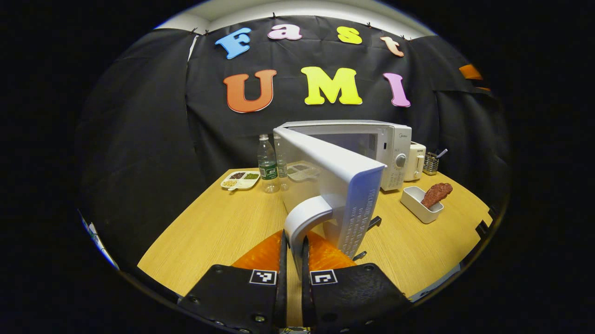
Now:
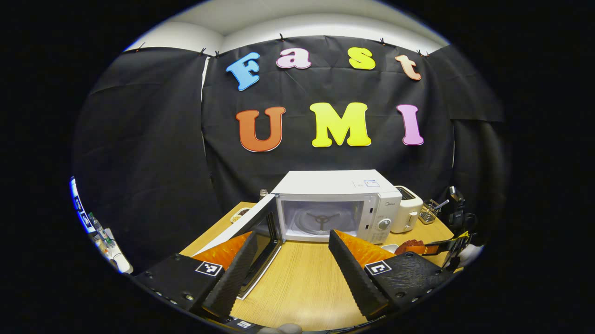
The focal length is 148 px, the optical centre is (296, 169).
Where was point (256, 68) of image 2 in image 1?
[247, 40]
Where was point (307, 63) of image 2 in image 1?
[298, 35]
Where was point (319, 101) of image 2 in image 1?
[310, 65]
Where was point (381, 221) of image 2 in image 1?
[398, 156]
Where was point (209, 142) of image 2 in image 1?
[192, 108]
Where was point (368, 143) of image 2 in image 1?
[359, 102]
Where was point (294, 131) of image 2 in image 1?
[285, 91]
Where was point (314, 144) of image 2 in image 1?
[307, 101]
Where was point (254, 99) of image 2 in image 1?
[244, 65]
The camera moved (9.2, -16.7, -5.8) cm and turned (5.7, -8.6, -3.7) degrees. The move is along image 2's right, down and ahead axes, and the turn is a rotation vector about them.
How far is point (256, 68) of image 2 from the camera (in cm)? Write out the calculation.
In image 1: (247, 40)
Lens distortion: too large to triangulate
Estimated depth ~ 71.7 cm
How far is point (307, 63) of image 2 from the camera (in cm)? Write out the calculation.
In image 1: (298, 35)
Lens distortion: too large to triangulate
Estimated depth ~ 69.6 cm
